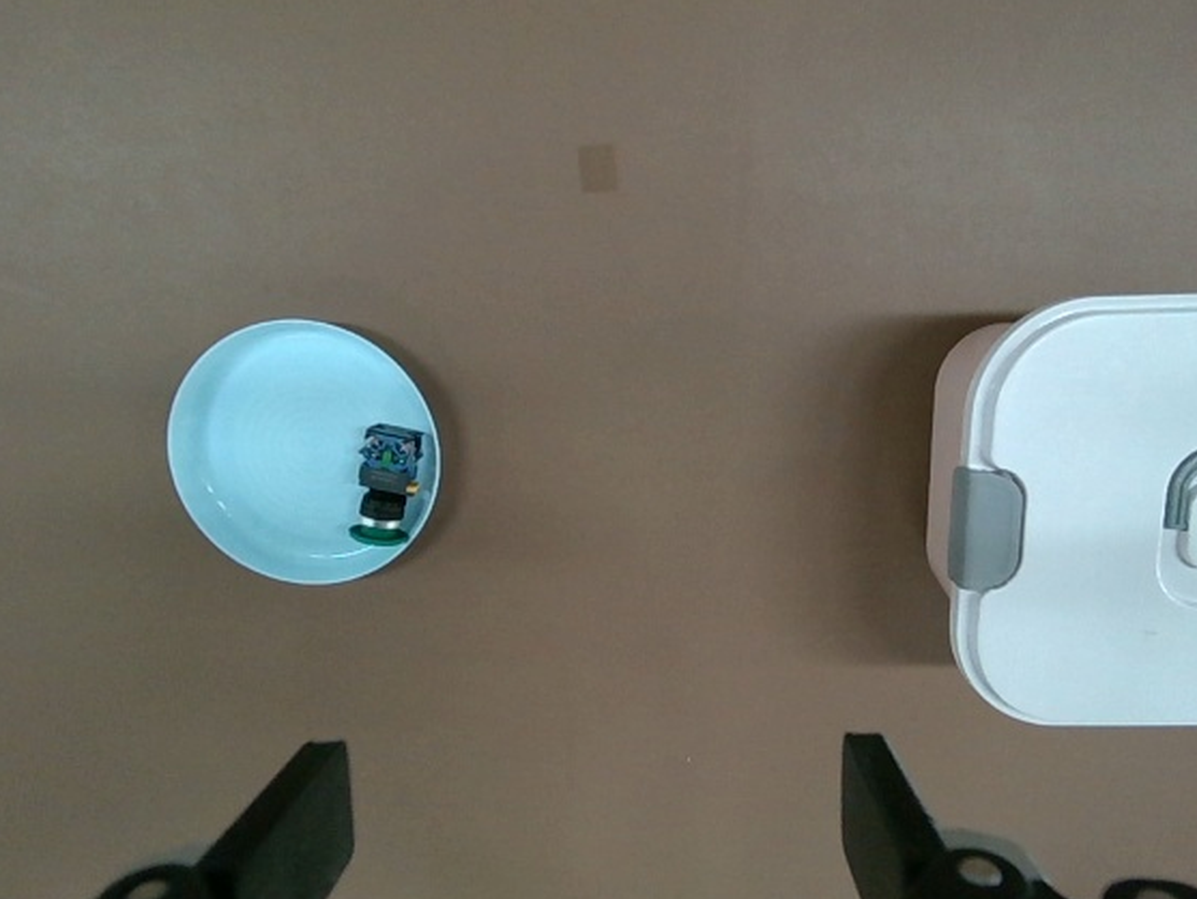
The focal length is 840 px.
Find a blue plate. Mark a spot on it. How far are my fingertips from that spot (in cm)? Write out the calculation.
Where the fingertips would meet: at (601, 750), depth ≈ 16.4 cm
Blue plate: at (271, 414), depth ≈ 57.4 cm
Ahead = object depth - fingertip depth = 57.4 - 16.4 = 41.0 cm
Right of the fingertips ≈ -25.4 cm
Down from the fingertips ≈ -7.7 cm
Straight-line distance = √(ahead² + right² + down²) = √(41.0² + (-25.4)² + (-7.7)²) = 48.8 cm
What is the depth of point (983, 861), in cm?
10.4
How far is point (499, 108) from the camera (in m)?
0.54
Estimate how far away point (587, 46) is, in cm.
52.7
